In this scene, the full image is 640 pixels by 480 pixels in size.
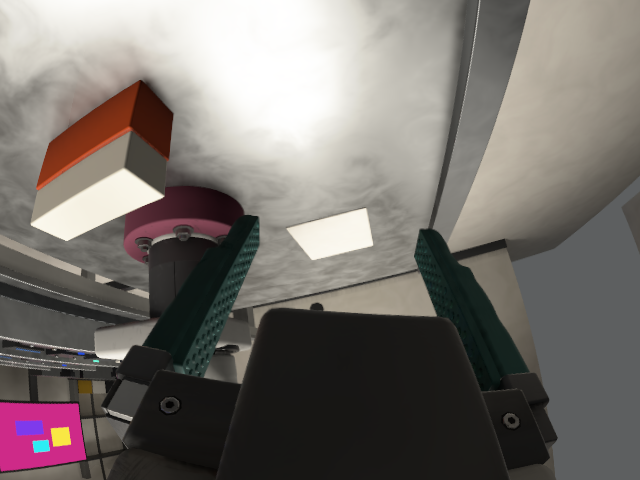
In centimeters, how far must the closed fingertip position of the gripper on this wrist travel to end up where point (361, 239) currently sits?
46.2

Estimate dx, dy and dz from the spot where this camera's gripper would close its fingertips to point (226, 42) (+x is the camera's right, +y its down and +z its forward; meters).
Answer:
(-0.078, -0.144, 0.040)

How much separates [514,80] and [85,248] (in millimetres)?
1843

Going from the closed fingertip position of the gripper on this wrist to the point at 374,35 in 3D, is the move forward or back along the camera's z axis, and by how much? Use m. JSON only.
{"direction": "forward", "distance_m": 0.056}

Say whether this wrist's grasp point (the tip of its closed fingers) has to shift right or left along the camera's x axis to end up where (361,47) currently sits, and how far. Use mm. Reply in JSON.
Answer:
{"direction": "right", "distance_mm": 24}

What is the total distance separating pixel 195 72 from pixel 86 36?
0.307 ft

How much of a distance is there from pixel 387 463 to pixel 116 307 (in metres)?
0.923

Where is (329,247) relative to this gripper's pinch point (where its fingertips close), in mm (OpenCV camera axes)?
(9, 16, 466)

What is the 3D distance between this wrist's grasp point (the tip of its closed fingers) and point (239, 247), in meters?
0.055

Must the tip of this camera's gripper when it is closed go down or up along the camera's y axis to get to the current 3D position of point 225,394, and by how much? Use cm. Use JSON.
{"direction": "down", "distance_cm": 3.2}

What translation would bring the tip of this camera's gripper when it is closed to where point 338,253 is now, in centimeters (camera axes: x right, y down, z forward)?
(2.8, 2.9, 50.8)

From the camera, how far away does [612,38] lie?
3.336ft

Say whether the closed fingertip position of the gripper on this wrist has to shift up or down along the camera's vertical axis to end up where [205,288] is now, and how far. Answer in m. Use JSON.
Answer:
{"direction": "down", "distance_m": 0.018}

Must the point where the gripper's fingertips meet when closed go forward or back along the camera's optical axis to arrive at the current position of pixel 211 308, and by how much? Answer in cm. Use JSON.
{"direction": "back", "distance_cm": 6.9}

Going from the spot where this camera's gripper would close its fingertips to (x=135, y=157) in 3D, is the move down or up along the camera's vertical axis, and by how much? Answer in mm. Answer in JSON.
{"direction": "up", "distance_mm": 54}

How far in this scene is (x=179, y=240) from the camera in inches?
14.62

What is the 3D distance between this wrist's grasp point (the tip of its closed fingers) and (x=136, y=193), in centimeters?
15.1

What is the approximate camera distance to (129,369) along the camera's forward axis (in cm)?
6.8

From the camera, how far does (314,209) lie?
1.591 feet

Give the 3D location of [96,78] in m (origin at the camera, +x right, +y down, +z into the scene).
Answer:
(-0.177, -0.128, 0.200)
